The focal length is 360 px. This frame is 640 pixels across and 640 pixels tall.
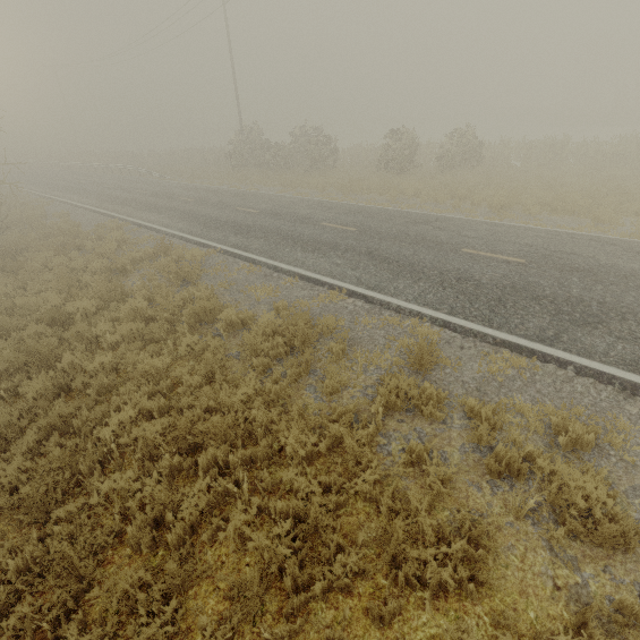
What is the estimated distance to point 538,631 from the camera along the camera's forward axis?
3297mm

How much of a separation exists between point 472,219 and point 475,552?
1229 centimetres

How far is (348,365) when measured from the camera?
6.86 meters

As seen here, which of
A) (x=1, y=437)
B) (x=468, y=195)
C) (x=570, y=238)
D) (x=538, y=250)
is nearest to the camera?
(x=1, y=437)

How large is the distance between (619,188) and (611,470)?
16.1 meters

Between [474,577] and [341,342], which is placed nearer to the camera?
[474,577]

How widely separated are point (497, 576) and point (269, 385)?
13.2 ft

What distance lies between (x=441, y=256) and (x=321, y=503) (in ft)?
26.7

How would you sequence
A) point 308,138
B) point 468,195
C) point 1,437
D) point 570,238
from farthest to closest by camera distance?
point 308,138, point 468,195, point 570,238, point 1,437

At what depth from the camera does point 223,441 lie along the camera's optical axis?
18.0 ft

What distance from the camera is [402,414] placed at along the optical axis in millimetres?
5671

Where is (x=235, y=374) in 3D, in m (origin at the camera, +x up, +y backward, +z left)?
(-1.02, -6.86, 1.59)

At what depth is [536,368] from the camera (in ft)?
20.1

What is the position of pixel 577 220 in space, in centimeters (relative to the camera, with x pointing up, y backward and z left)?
(365, -1300, -944)

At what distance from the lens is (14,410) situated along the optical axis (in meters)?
6.44

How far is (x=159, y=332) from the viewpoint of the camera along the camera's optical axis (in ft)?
27.4

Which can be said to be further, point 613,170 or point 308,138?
point 308,138

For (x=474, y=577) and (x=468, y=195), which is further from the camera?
(x=468, y=195)

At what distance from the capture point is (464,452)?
4945 millimetres

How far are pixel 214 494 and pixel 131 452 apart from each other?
1634mm

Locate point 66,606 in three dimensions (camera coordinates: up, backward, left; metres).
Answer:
(-3.01, -3.88, 2.66)

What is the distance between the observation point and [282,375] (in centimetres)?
683
